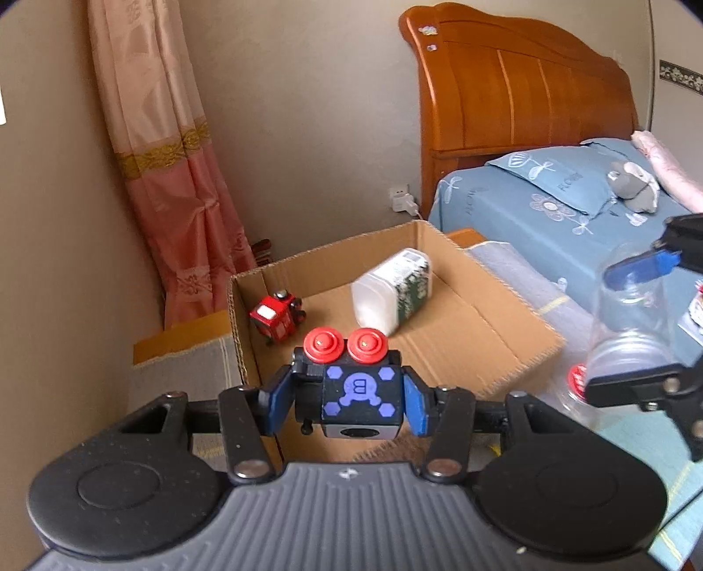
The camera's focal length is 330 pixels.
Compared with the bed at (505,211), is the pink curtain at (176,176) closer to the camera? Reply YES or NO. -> YES.
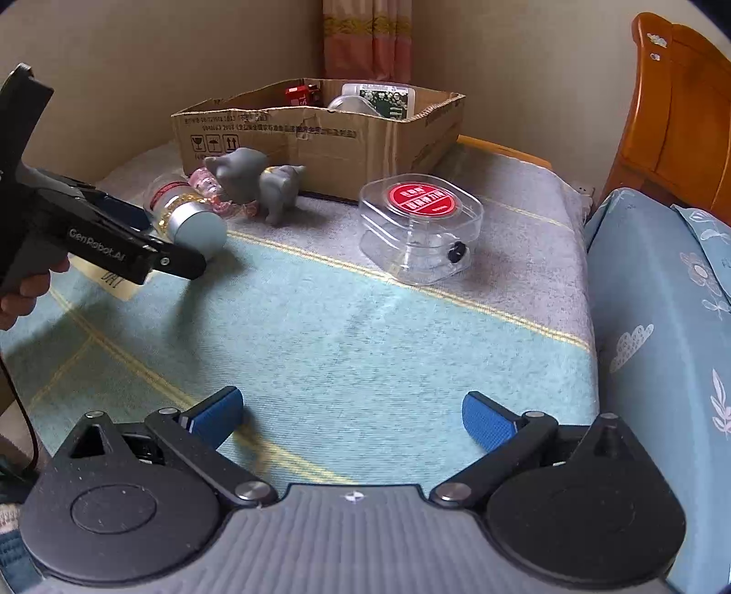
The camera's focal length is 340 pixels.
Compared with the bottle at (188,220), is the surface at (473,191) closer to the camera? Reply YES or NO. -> NO.
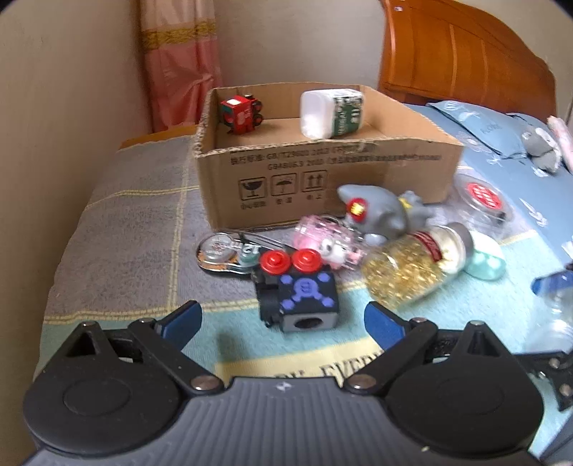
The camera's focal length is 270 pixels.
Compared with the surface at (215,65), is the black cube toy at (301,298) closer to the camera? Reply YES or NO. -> YES.
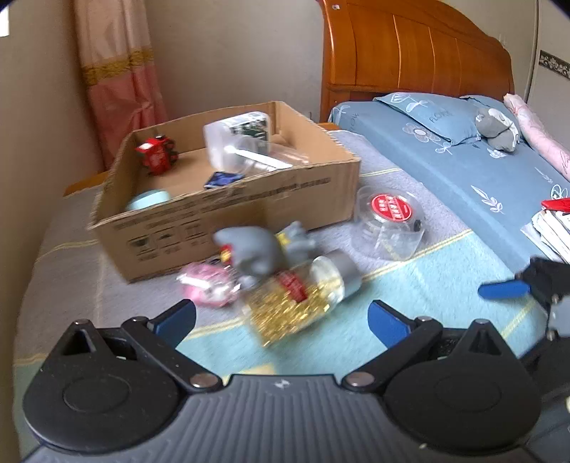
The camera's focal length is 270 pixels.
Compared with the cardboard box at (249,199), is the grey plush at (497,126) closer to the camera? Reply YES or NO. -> NO.
